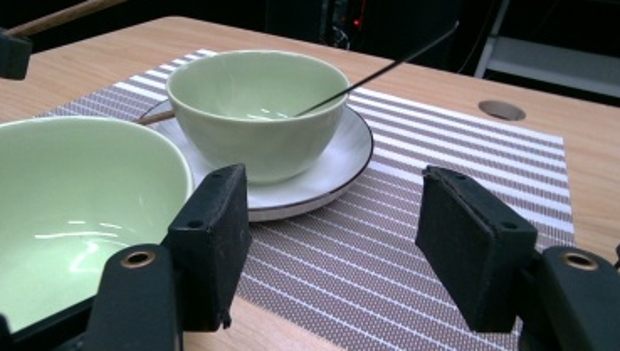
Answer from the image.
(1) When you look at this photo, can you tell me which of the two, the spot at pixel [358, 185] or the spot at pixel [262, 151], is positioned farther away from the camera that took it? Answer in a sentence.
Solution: When the spot at pixel [358, 185] and the spot at pixel [262, 151] are compared by camera distance, the farther is the spot at pixel [358, 185].
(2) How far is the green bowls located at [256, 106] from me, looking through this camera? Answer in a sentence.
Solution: Looking through the camera, the green bowls located at [256, 106] are about 304 mm away.
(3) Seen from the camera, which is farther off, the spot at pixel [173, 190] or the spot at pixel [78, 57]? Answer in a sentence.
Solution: Of the spot at pixel [173, 190] and the spot at pixel [78, 57], the one farther from the camera is the spot at pixel [78, 57].
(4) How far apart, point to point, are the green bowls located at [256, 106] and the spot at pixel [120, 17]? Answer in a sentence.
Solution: As the crow flies, the green bowls located at [256, 106] to the spot at pixel [120, 17] is 1124 mm.
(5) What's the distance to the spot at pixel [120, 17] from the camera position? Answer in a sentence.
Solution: Relative to the camera, the spot at pixel [120, 17] sits at a depth of 1165 mm.
